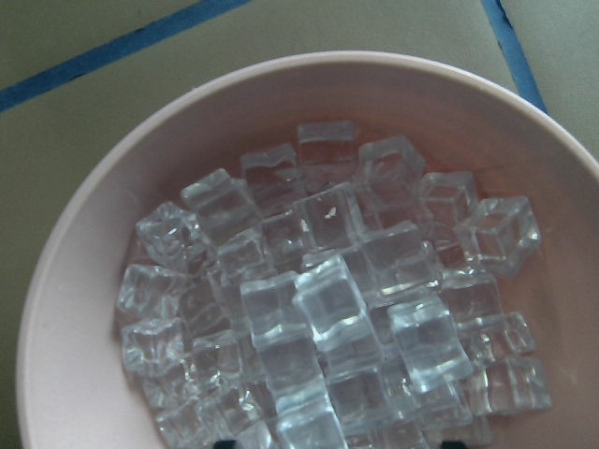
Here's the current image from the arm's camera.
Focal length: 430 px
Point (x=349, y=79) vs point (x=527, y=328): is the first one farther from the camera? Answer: No.
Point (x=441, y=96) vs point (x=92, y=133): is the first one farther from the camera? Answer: No.
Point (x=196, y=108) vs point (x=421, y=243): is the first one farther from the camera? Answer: No.
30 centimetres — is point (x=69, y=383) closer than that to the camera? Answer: Yes.
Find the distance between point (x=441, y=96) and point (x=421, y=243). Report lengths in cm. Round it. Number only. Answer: 6
